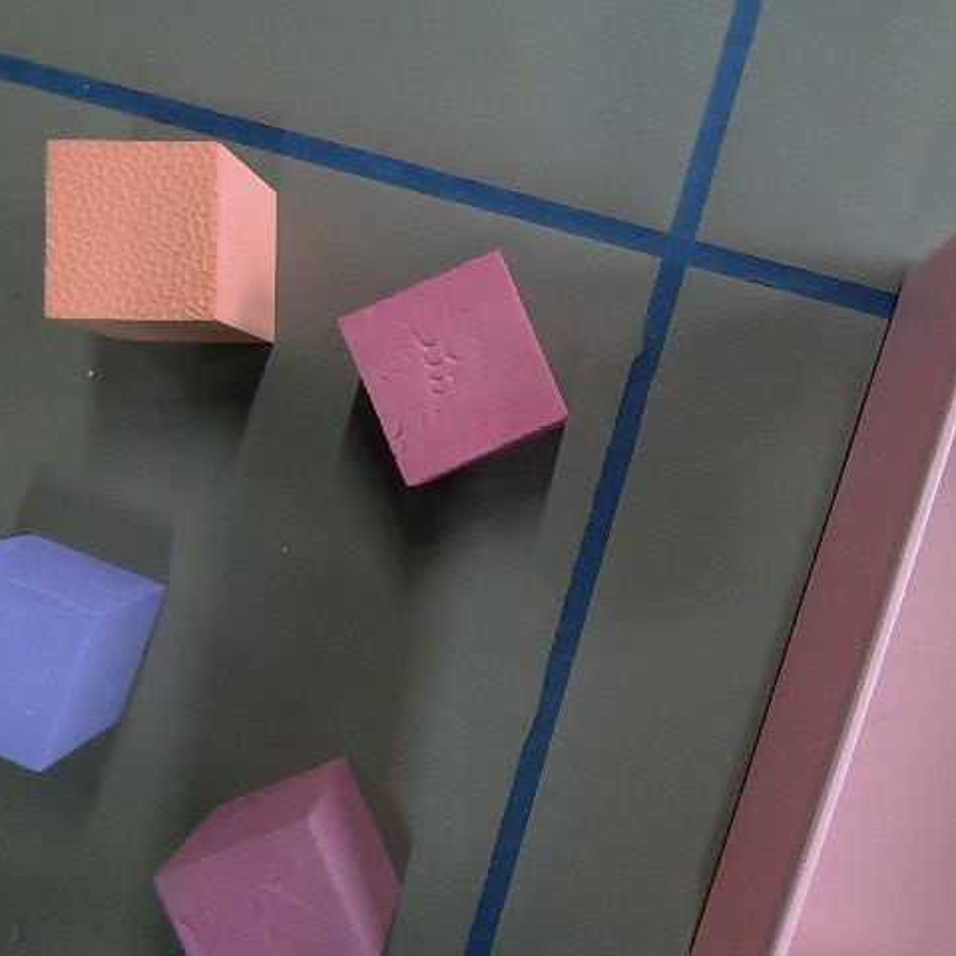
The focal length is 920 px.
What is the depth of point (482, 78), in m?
0.36
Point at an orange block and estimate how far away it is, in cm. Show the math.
Position in the image: (158, 228)
Endpoints: (47, 239), (276, 243)
Size in the image = sqrt((276 - 47)^2 + (243 - 239)^2) = 229 px
True size: about 8.2 cm
Depth = focal length * true size / size in the image = 920 * 8.2 / 229 = 32.9 cm
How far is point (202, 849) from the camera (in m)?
0.33
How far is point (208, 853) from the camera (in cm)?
32.3
